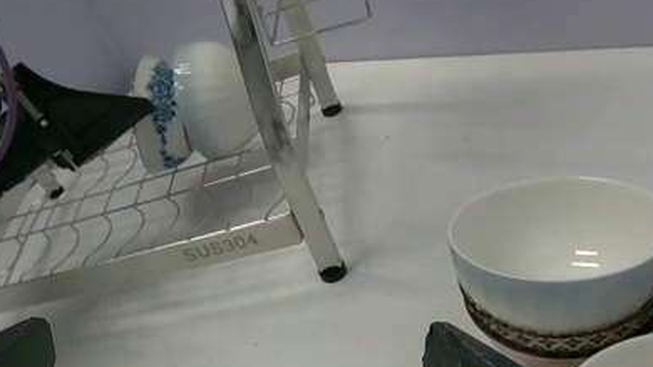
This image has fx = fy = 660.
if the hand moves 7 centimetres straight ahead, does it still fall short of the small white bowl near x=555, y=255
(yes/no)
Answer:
Yes
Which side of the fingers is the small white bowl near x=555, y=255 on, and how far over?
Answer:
18.3 centimetres to the right
